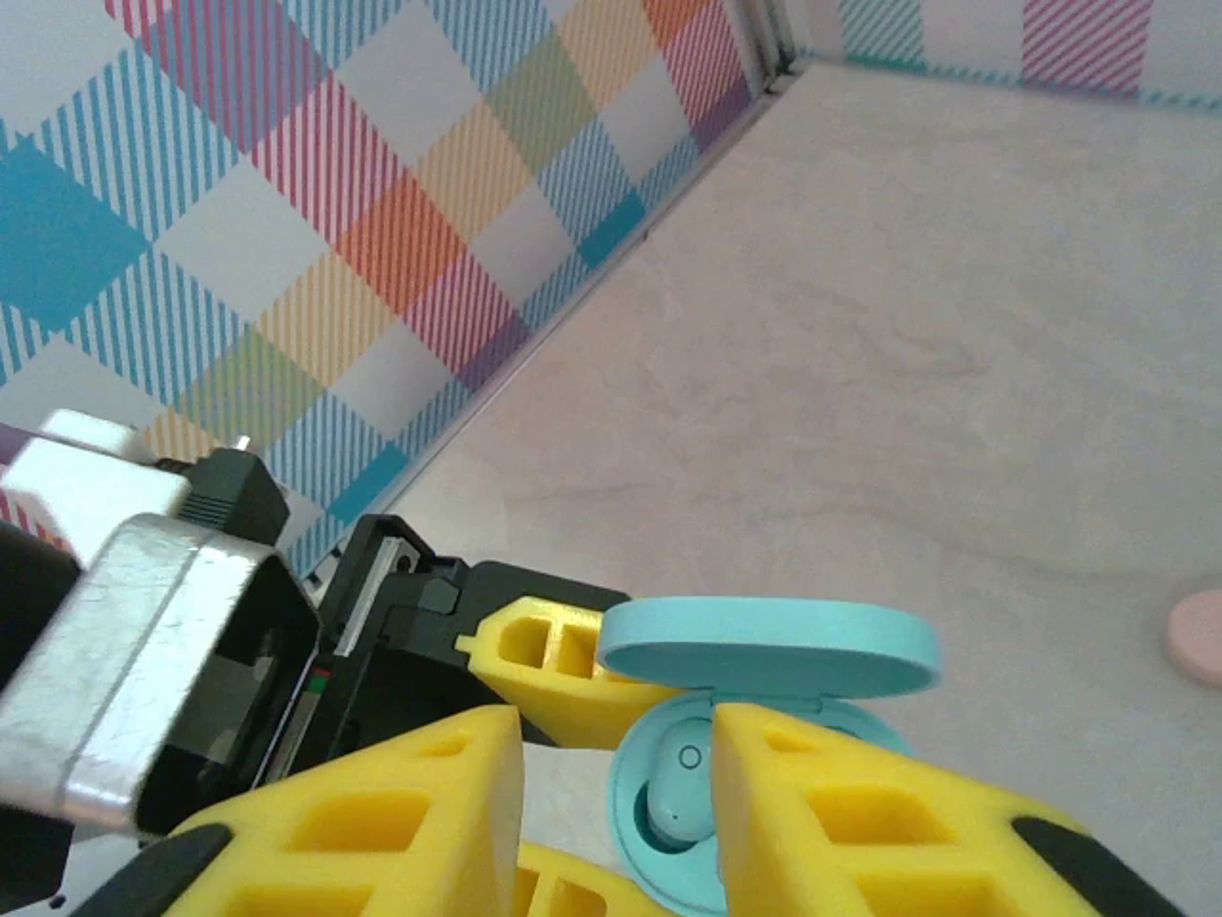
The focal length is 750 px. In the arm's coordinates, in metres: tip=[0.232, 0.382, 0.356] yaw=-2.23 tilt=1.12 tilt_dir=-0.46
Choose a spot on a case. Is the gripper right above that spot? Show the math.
Case: at (755, 652)
Going straight down, the gripper lands: below the image
Gap right in the image ≈ 0.012 m
Gap up in the image ≈ 0.020 m
Image right, in the arm's axes = (cos(yaw), sin(yaw)) = (cos(-2.23), sin(-2.23)) = (-0.612, -0.790)
Image up, in the arm's axes = (-sin(yaw), cos(yaw)) = (0.790, -0.612)
Move = gap right × image right + gap up × image up = 0.012 × (-0.612, -0.790) + 0.020 × (0.790, -0.612) = (0.008, -0.022) m
Goal = tip + move = (0.232, 0.382) + (0.008, -0.022) = (0.240, 0.360) m
Length of the move = √(0.008² + (-0.022)²) = 0.023 m
Lined up (within 0.02 m)? 0.023 ≥ 0.02, so no
